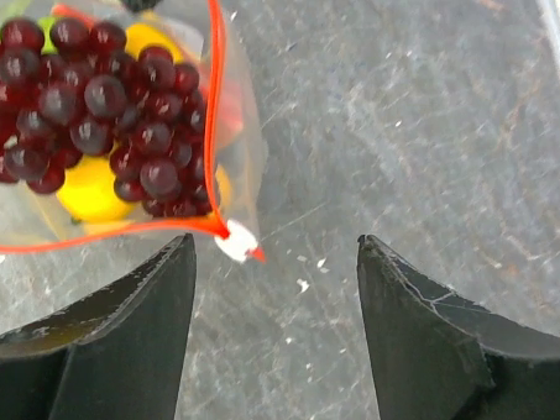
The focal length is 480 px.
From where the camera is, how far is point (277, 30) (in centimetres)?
44.5

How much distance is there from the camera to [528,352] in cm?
6.3

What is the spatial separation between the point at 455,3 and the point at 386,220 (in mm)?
262

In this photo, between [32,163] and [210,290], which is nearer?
[32,163]

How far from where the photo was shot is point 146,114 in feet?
0.744

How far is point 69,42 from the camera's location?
0.711 feet

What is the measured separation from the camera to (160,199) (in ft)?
0.758

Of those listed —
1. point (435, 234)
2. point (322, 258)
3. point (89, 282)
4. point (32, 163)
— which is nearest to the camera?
point (32, 163)

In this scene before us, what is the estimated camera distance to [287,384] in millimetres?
393

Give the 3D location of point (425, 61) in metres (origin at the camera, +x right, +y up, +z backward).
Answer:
(0.150, 0.153, -0.487)

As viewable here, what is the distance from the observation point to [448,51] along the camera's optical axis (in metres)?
0.497

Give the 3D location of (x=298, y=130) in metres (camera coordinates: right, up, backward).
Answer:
(0.017, 0.072, -0.433)

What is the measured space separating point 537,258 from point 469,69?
0.206 metres

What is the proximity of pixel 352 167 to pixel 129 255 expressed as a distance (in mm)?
209

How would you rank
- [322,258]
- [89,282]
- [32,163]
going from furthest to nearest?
[322,258] → [89,282] → [32,163]

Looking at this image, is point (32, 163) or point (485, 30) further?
point (485, 30)

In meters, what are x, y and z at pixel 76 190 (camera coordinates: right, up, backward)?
(-0.102, 0.010, -0.240)

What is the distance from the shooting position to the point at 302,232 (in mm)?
418

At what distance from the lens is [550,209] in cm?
49.8

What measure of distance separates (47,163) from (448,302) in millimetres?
189

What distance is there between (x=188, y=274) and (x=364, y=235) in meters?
0.313

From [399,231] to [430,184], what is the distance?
0.194ft

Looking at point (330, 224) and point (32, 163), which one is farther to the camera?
point (330, 224)
